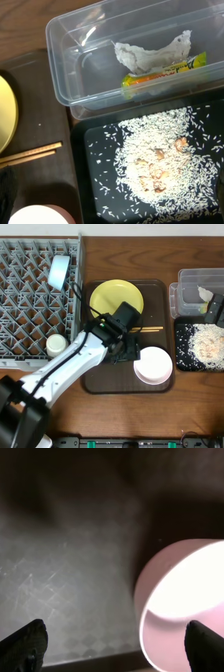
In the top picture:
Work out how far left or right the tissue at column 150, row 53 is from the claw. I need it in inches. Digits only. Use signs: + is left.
-2.3
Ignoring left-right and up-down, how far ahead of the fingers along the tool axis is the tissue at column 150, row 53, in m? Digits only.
0.273
